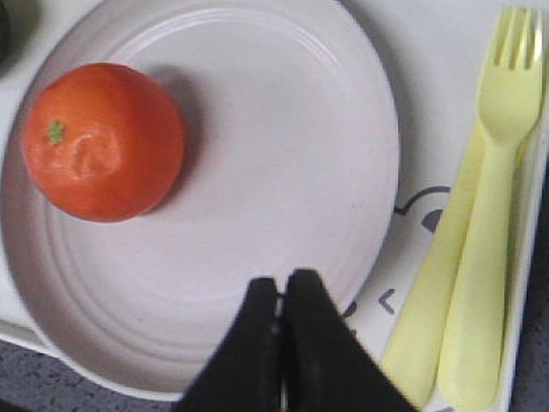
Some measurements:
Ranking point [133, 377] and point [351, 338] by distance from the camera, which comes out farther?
point [133, 377]
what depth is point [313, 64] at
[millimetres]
321
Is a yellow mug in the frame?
Nope
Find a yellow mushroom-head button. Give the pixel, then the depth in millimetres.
Not in frame
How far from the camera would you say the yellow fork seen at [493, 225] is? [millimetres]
271
